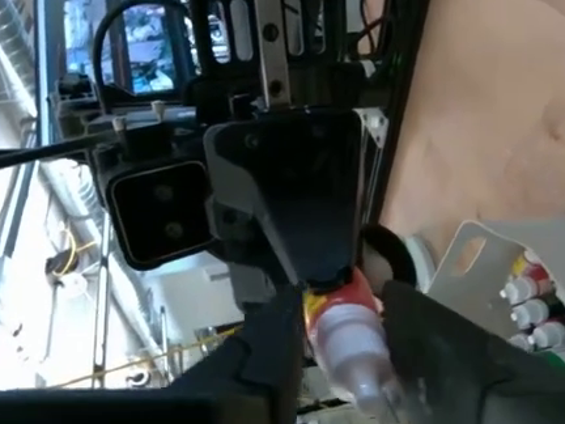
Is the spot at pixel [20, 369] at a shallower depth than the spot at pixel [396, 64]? no
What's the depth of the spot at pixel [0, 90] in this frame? 351.5 cm
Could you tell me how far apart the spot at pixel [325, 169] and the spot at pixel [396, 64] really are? 43.6 cm
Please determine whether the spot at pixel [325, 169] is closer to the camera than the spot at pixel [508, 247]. yes
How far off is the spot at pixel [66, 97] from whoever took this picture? 43.8 cm
